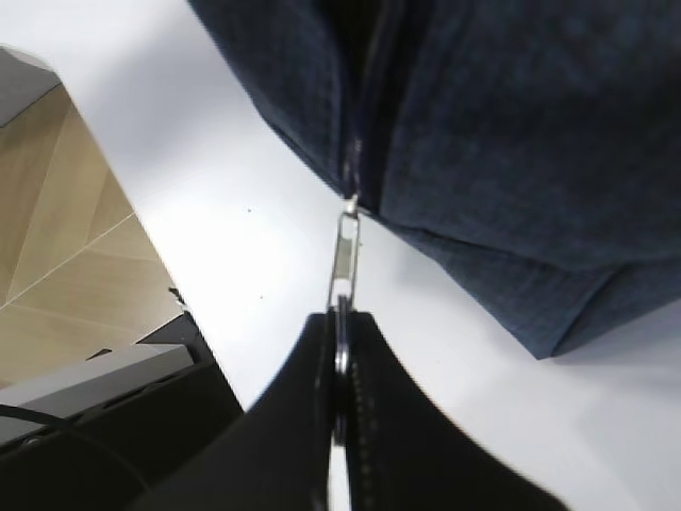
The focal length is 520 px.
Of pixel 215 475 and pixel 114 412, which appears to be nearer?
pixel 215 475

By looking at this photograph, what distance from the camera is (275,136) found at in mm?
228

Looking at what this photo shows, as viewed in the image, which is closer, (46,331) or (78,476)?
(78,476)

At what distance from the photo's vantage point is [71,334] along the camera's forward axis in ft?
3.612

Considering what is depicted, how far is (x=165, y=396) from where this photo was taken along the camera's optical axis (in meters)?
0.687

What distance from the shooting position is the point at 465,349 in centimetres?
19.2

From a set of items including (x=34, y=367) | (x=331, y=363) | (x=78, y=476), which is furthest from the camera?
(x=34, y=367)

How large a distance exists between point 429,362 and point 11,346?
47.65 inches

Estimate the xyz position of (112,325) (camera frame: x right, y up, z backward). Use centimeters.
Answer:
(-47.4, -18.4, -108.2)

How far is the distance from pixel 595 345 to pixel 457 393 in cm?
5.1

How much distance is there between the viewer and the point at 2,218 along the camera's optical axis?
121.3 centimetres

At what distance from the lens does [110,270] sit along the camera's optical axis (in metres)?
1.110

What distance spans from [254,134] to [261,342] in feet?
0.295

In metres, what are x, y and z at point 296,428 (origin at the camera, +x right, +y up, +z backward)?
(-0.006, -0.027, -0.073)

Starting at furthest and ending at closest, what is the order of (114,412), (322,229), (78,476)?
(114,412), (78,476), (322,229)

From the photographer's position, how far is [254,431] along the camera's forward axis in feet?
0.238

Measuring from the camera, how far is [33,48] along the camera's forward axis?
0.267 meters

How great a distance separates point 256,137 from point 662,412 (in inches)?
7.26

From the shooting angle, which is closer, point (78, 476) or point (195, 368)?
point (78, 476)

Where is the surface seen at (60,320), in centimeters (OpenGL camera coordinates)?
(-59.8, -18.1, -111.5)

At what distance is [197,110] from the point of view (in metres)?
0.239

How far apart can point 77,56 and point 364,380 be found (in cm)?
24.6

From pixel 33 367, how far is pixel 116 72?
107.4 centimetres
